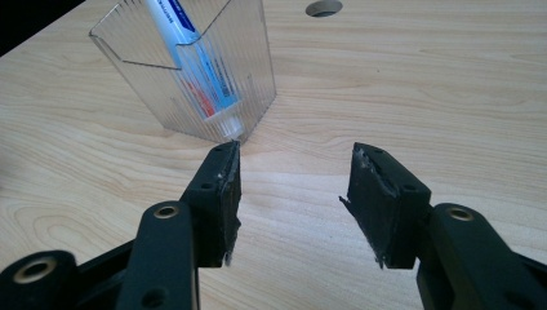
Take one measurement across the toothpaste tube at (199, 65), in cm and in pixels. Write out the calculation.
True size ≈ 2.7 cm
Edges: (182, 73), (218, 57)
Size in the image = √((218 - 182)² + (73 - 57)²) = 39 px
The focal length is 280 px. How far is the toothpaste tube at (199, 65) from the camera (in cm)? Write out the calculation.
Depth = focal length × true size / size in the image = 280 × 2.7 / 39 = 19.4 cm
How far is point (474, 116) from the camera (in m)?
0.222
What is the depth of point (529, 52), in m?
0.253
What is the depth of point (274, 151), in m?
0.241
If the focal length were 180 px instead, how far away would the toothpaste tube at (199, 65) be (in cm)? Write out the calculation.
Depth = focal length × true size / size in the image = 180 × 2.7 / 39 = 12.5 cm
